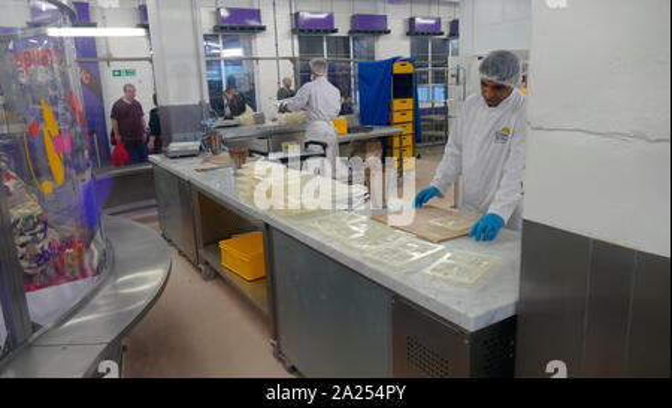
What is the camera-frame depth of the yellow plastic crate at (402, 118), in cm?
751.2
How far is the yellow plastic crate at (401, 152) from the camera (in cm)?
766.4
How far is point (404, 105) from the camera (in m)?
7.459
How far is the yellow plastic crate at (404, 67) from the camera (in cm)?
728.5
